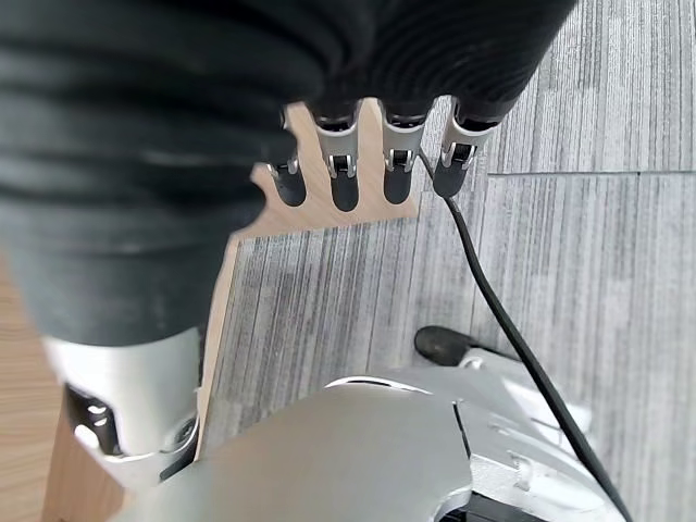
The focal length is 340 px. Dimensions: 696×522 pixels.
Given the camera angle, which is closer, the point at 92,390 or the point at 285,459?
the point at 92,390

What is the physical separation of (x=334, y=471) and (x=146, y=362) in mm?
68

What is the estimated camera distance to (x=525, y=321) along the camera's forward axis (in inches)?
22.66

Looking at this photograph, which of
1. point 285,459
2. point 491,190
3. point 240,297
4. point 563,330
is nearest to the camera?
point 285,459

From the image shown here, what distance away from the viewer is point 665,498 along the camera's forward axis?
476mm

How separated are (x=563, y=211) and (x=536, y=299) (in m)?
0.156

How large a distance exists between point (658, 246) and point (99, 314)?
0.726 m

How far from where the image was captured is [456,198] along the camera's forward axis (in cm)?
64.6

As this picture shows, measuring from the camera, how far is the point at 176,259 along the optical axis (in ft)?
0.181

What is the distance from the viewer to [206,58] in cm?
4.2

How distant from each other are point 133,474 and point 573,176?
0.711 metres

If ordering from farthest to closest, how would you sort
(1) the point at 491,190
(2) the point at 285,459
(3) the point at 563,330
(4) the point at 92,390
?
(1) the point at 491,190 → (3) the point at 563,330 → (2) the point at 285,459 → (4) the point at 92,390

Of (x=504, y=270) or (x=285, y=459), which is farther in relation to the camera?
(x=504, y=270)

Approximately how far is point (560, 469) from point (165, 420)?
15.5 centimetres

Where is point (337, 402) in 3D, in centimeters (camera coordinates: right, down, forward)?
(0.3, 5.1, 14.0)

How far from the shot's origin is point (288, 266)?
0.748m

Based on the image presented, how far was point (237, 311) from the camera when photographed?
77.2cm

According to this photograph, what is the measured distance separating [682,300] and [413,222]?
16.77 inches

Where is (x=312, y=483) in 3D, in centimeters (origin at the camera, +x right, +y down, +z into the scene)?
(-0.5, 5.9, 9.8)

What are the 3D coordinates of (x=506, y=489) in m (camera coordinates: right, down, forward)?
(0.064, 0.078, 0.126)

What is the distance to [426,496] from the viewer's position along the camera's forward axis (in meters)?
0.106

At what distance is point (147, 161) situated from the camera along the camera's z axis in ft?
0.150

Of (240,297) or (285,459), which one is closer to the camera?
(285,459)
